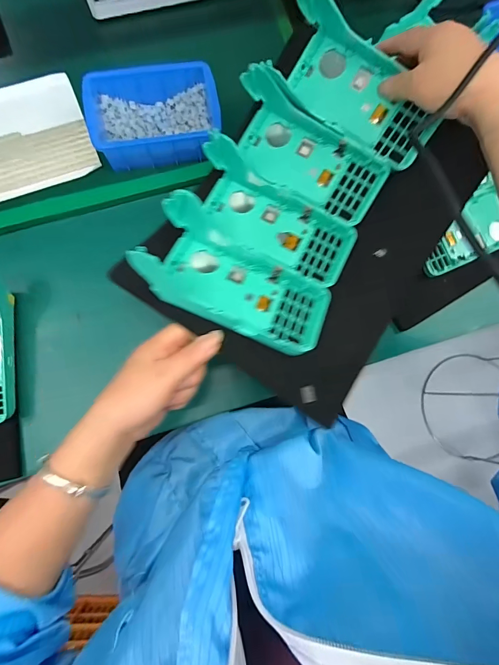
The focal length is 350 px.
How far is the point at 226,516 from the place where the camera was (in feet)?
0.72

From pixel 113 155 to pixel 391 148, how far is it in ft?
1.02

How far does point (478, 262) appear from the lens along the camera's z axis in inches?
16.85

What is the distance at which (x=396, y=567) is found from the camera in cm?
21.6

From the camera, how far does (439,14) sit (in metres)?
0.56

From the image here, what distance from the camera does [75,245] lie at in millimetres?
432

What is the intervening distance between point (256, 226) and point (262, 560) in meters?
0.29

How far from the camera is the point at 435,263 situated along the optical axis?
445 mm

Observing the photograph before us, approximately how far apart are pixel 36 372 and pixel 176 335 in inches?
8.67

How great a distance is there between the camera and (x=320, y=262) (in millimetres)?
358

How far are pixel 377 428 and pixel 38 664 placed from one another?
854 mm

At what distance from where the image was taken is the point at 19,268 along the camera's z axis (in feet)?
1.38

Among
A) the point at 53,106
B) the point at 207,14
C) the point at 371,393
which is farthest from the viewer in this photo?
the point at 371,393

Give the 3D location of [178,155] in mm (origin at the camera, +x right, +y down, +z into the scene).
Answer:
(-87, -217, 421)

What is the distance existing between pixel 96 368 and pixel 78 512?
0.657 ft

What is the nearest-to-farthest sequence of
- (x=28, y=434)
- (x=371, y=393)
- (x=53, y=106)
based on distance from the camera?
1. (x=28, y=434)
2. (x=53, y=106)
3. (x=371, y=393)

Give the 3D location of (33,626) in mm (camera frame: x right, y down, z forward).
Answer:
(-159, 216, 254)

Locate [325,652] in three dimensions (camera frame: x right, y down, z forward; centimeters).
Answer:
(3.3, 14.1, 15.2)

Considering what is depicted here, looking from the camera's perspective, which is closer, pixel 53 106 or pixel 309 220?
pixel 309 220

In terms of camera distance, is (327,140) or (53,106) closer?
(327,140)

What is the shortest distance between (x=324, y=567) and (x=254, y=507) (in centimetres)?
5.6

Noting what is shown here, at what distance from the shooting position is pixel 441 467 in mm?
846

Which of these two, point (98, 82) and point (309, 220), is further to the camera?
point (98, 82)
